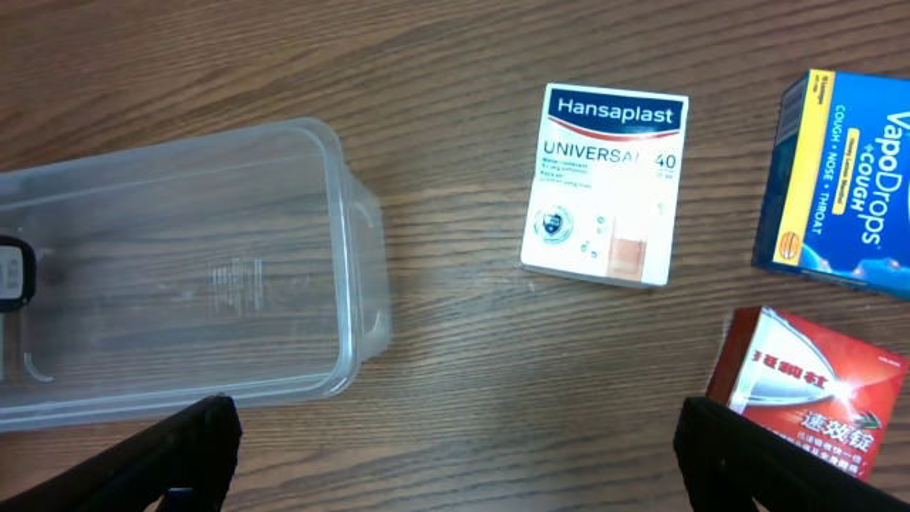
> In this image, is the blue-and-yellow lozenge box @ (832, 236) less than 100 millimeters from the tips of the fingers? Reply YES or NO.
NO
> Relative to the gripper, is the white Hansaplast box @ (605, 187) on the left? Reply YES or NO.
NO
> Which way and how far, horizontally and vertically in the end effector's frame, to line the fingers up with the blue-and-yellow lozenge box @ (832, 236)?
right 20.1 centimeters; down 2.1 centimeters
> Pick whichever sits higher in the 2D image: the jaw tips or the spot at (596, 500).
the jaw tips
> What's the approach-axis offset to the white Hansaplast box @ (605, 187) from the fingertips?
17.8 centimeters
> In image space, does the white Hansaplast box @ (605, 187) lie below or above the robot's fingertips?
above
